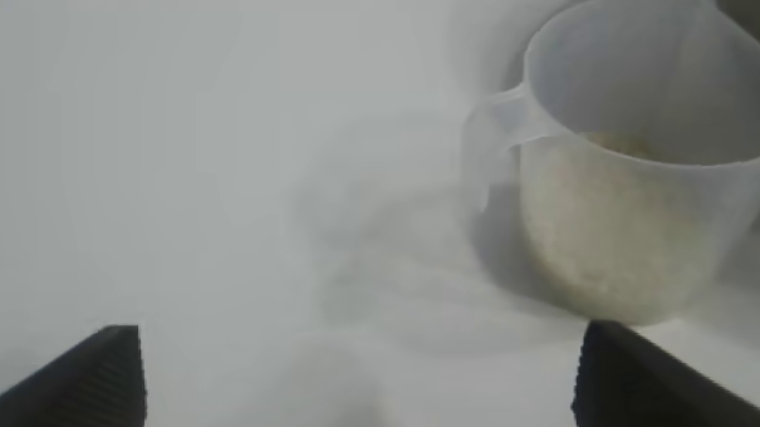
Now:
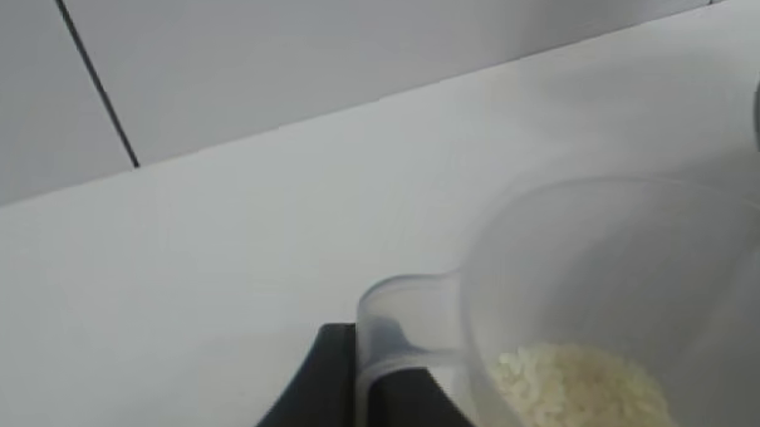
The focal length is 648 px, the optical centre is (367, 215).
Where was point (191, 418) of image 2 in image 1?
[222, 126]
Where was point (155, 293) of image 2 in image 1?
[181, 40]
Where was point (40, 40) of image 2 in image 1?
out of view
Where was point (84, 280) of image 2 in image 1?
[116, 31]
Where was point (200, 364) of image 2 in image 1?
[226, 90]
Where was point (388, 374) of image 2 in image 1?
on the gripper
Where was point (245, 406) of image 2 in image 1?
[267, 117]
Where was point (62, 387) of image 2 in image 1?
[108, 106]
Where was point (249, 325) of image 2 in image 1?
[266, 63]
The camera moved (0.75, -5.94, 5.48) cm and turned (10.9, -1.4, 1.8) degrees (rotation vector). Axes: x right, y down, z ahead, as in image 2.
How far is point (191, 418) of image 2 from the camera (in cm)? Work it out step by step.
Same point in image 1: (222, 126)
Lens distortion: small
Corrected for the turn = (222, 126) rotated by (-10.9, 1.4, -1.8) degrees = (239, 254)
Disparity in y = 254 - 418 = -164 px
Pixels from centre = 254 - 215 = 39 px
Depth = (focal length * move down - pixels from centre * move ahead) / disparity = (648 * (-5.94) - 39 * 5.48) / (-164) = (-3849.12 - 213.72) / (-164) = -4062.84 / (-164) = 24.8 cm
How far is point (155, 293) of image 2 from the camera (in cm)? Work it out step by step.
Same point in image 1: (181, 40)
Lens distortion: small
Corrected for the turn = (181, 40) rotated by (-10.9, 1.4, -1.8) degrees = (200, 173)
Disparity in y = 173 - 293 = -120 px
Pixels from centre = 173 - 215 = -42 px
Depth = (focal length * move down - pixels from centre * move ahead) / disparity = (648 * (-5.94) - (-42) * 5.48) / (-120) = (-3849.12 - (-230.16)) / (-120) = -3618.96 / (-120) = 30.2 cm
